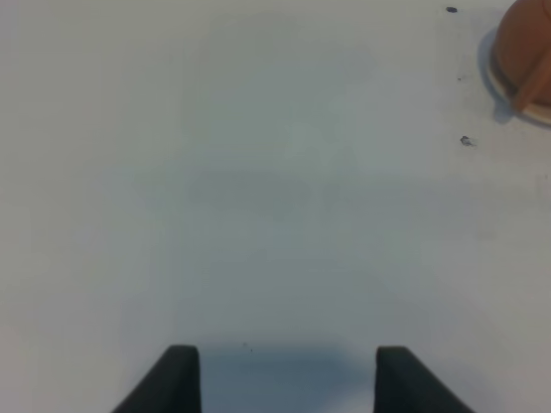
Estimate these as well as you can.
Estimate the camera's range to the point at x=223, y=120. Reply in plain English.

Roughly 44.8 cm.

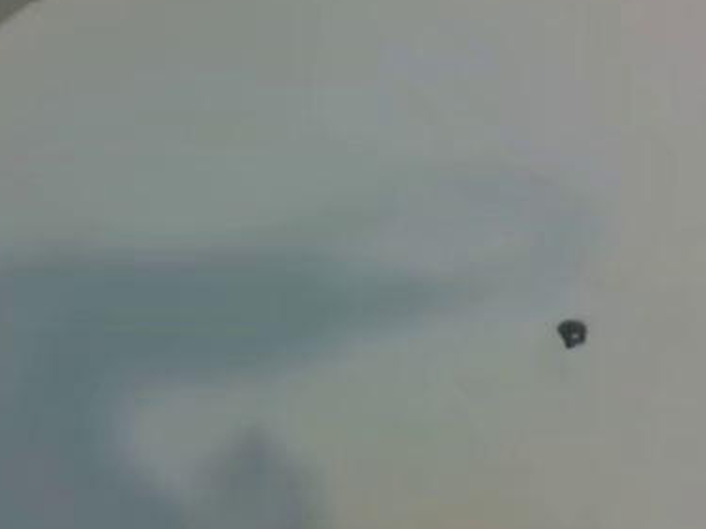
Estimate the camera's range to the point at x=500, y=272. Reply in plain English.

Roughly 32.6 cm.

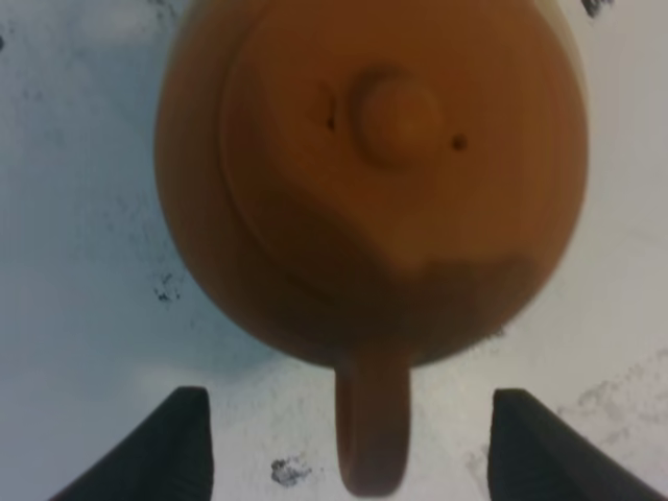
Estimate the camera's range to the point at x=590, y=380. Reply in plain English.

Roughly 17.0 cm.

